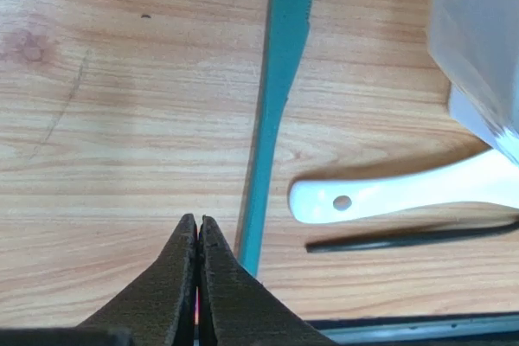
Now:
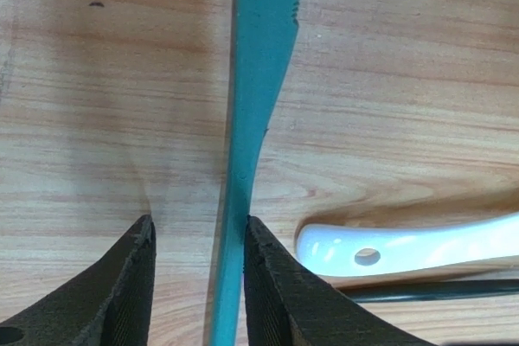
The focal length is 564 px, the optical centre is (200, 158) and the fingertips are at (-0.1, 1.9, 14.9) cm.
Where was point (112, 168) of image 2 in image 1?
[153, 137]
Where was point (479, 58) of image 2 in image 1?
[404, 49]
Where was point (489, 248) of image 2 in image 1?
[435, 195]
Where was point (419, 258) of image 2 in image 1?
[382, 206]
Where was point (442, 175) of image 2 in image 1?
[391, 140]
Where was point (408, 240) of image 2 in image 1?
[373, 188]
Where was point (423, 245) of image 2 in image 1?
[384, 192]
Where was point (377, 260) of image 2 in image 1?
[350, 206]
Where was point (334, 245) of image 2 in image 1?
[317, 195]
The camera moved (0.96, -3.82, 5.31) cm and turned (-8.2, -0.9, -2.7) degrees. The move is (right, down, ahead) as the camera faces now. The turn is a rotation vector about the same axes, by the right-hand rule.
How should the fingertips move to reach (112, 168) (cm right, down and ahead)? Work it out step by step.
Same point in image 1: (153, 137)
Lens distortion: small
Without the rotation = (153, 137) rotated by (8.2, 0.9, 2.7) degrees = (164, 53)
Shift in y = 53 - 168 = -115 px
Pixels from centre = 53 - 158 = -105 px
Depth = (focal length * move down - pixels from centre * move ahead) / shift = (564 * (-3.82) - (-105) * 5.31) / (-115) = (-2154.48 - (-557.55)) / (-115) = -1596.93 / (-115) = 13.9 cm
Right of the camera = (x - centre x) * depth / focal length = (112 - 200) * 13.9 / 564 = -2.2 cm
Down from the camera = (y - centre y) * depth / focal length = (168 - 158) * 13.9 / 564 = 0.2 cm
From the fingertips = (right, down, depth) - fingertips = (-2.2, 0.2, 13.9) - (-0.1, 1.9, 14.9) = (-2.1, -1.7, -1.0) cm
Between the fingers? no
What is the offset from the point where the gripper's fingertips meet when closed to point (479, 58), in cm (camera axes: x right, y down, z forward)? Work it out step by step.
Same point in image 1: (404, 49)
Lens distortion: small
Without the rotation = (404, 49) rotated by (8.2, 0.9, 2.7) degrees = (429, -28)
Shift in y = -28 - 58 = -86 px
Pixels from centre = -28 - 158 = -186 px
Depth = (focal length * move down - pixels from centre * move ahead) / shift = (564 * (-3.82) - (-186) * 5.31) / (-86) = (-2154.48 - (-987.66)) / (-86) = -1166.82 / (-86) = 13.6 cm
Right of the camera = (x - centre x) * depth / focal length = (479 - 200) * 13.6 / 564 = 6.7 cm
Down from the camera = (y - centre y) * depth / focal length = (58 - 158) * 13.6 / 564 = -2.4 cm
From the fingertips = (right, down, depth) - fingertips = (6.7, -2.4, 13.6) - (-0.1, 1.9, 14.9) = (6.8, -4.3, -1.3) cm
Between the fingers? no
